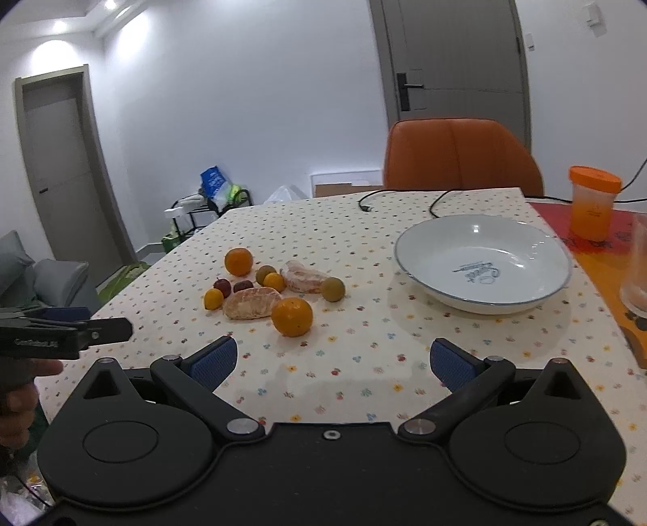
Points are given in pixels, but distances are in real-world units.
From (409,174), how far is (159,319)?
1.999 ft

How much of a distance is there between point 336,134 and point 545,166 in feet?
4.111

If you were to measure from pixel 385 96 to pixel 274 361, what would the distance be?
170.6 centimetres

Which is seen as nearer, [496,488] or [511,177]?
[496,488]

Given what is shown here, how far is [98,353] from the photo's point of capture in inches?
11.35

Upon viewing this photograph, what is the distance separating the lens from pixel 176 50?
1.599 metres

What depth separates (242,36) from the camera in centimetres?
149.3

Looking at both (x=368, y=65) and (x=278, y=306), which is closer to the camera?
(x=278, y=306)

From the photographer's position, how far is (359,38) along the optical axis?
1.389 meters

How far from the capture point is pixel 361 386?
22.4cm

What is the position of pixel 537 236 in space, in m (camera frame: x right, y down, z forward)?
(0.261, -0.041, 0.320)

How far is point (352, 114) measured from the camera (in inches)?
65.10

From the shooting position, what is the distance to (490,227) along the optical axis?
14.68 inches

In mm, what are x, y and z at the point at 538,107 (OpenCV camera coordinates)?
(1142, -888, 1203)

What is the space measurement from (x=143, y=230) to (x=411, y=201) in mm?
2815

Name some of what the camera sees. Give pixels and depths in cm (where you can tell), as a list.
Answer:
- empty white bowl (483, 263): 33.9 cm
- orange-lidded jar (592, 208)

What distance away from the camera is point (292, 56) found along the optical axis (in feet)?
5.011

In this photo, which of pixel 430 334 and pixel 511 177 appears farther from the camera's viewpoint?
pixel 511 177
